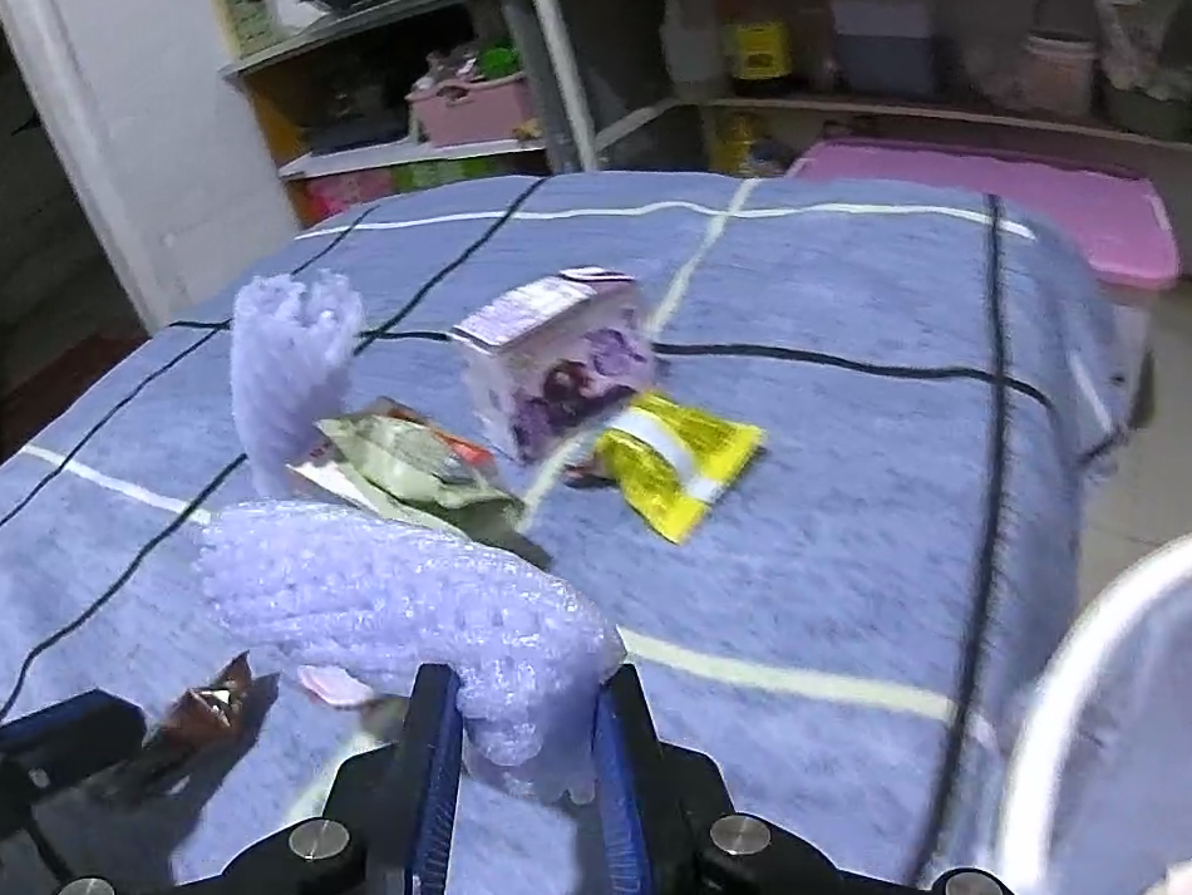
Please check if the yellow packet at (673,456)'s width goes beyond 20 mm. Write 1 for yes and 0 for no. 1
camera to the yellow packet at (673,456) distance pls
No need to be exact. 251 mm
